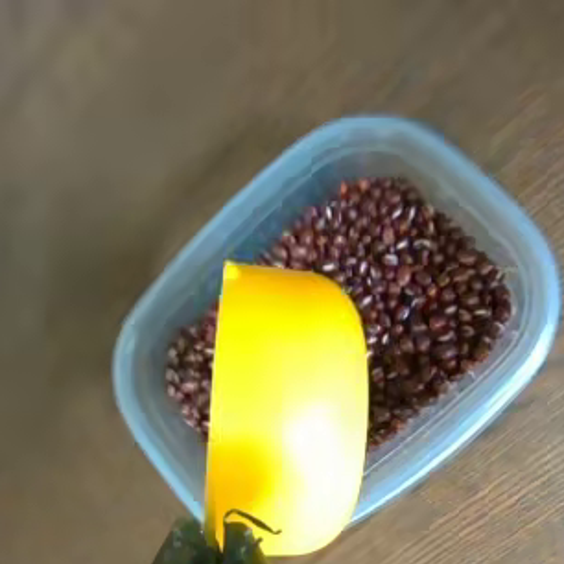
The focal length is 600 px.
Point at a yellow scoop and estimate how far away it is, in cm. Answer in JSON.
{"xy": [286, 439], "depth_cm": 10.5}
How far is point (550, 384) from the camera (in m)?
0.257
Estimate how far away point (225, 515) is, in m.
0.102
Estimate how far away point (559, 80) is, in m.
0.259
